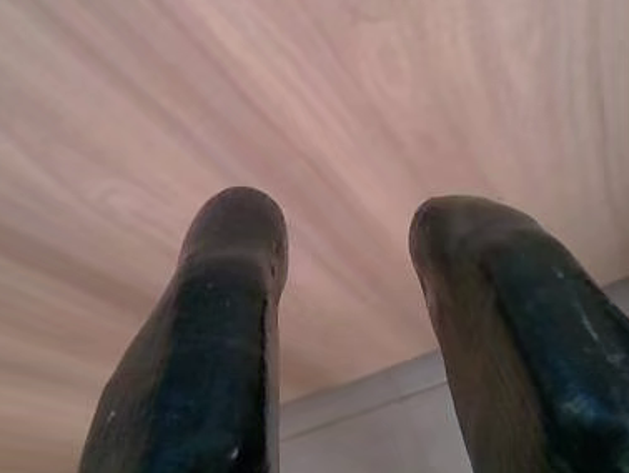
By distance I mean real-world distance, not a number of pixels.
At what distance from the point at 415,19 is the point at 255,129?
0.096 metres

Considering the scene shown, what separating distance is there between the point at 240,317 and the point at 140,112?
0.271 metres

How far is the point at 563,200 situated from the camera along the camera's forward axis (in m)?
0.476

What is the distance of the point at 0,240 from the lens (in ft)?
1.257

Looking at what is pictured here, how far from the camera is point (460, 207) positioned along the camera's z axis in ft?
0.300

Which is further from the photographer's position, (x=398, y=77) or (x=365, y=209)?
(x=365, y=209)

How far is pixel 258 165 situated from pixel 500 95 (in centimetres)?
13.5

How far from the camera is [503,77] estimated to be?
351 mm

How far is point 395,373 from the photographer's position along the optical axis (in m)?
0.748

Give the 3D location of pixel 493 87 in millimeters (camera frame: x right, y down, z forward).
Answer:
(93, -78, 355)

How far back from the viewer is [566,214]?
49.5 centimetres

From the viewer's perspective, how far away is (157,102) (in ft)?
1.032

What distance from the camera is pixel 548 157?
424 mm

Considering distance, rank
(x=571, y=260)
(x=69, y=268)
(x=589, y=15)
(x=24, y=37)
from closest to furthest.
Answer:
(x=571, y=260) → (x=24, y=37) → (x=589, y=15) → (x=69, y=268)

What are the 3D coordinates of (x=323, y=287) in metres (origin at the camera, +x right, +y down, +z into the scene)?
(0.007, 0.037, 0.511)

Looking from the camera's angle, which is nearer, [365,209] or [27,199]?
[27,199]

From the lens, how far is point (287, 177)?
0.384 m

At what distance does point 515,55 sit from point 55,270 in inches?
11.75

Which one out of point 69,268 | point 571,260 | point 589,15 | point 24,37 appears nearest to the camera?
point 571,260

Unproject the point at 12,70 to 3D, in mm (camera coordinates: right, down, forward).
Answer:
(-129, -71, 281)

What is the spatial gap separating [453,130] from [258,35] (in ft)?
0.450

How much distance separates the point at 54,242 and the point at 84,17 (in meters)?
0.169

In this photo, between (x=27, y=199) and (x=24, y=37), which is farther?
(x=27, y=199)
